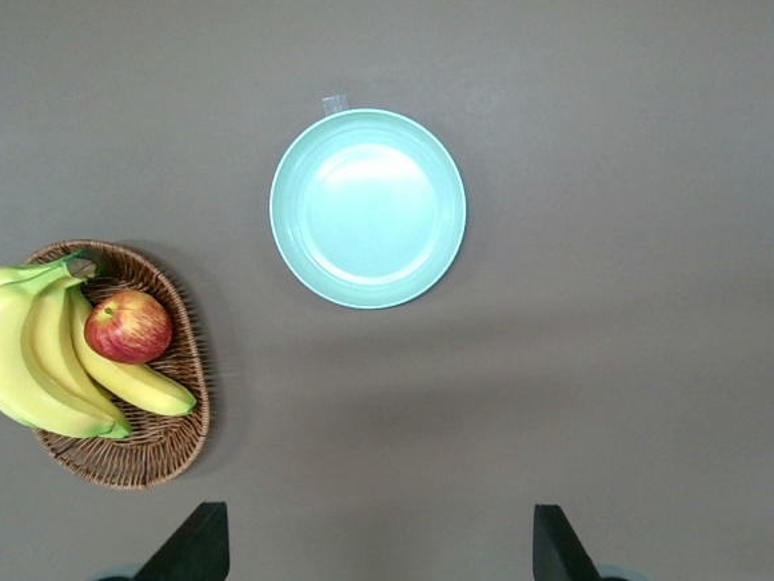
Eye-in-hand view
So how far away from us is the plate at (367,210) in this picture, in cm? Estimated at 54 cm.
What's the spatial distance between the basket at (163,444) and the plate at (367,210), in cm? 35 cm or so.
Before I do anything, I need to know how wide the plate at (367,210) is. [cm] I'd put it at 20 cm.
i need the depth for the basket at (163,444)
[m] 0.58 m.
